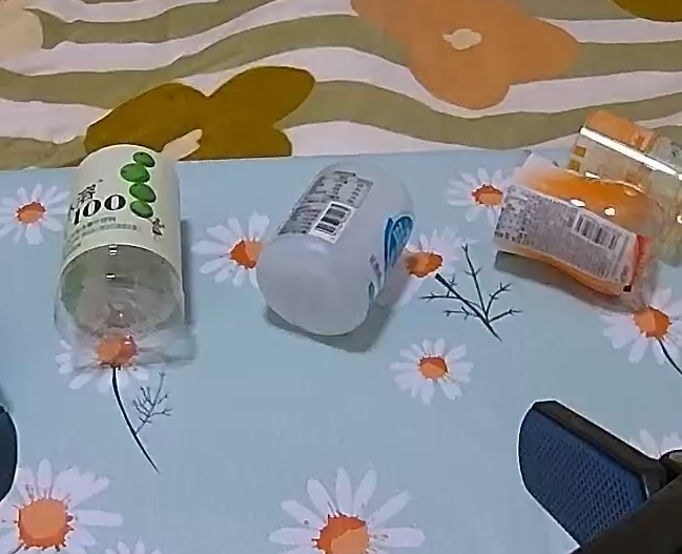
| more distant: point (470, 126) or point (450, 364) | point (470, 126) |
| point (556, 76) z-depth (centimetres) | 88.9 |
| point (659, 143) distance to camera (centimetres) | 41.7 |
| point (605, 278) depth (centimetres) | 38.8 |
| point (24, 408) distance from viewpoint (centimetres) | 35.5 |
